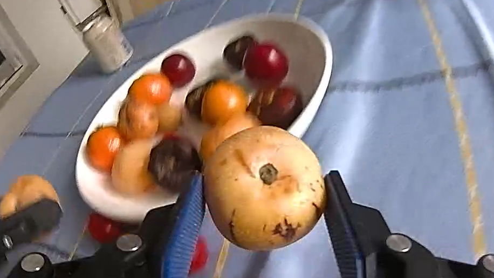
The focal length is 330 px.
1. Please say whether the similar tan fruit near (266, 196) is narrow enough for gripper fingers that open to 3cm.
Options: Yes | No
No
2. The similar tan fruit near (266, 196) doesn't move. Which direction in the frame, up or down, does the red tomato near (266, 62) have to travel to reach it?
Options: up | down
down
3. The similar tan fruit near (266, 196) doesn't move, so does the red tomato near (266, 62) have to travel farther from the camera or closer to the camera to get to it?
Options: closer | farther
closer
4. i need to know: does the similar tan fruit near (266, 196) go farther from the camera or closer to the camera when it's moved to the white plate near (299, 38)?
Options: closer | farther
farther
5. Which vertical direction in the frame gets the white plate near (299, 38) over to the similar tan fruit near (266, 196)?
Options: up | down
down
